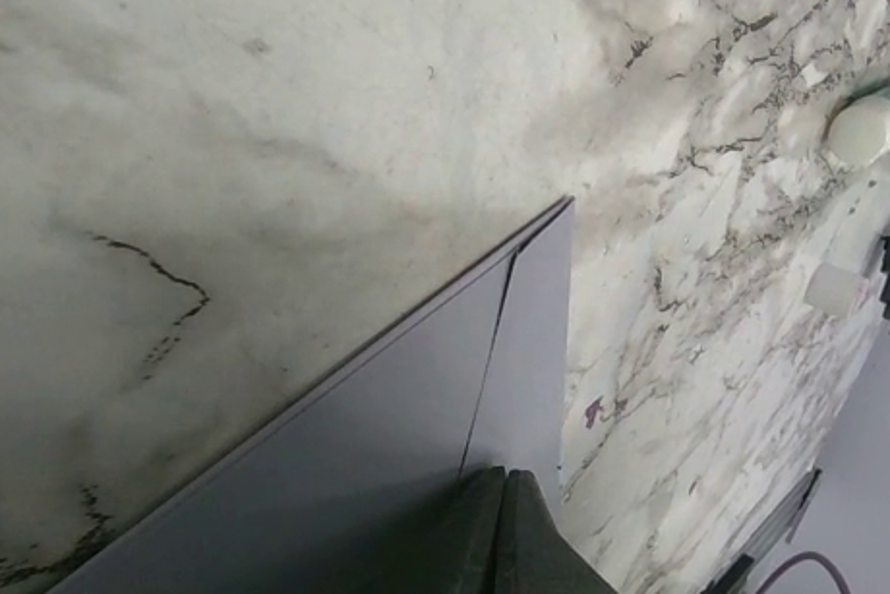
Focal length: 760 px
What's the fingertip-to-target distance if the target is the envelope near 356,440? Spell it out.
Five centimetres

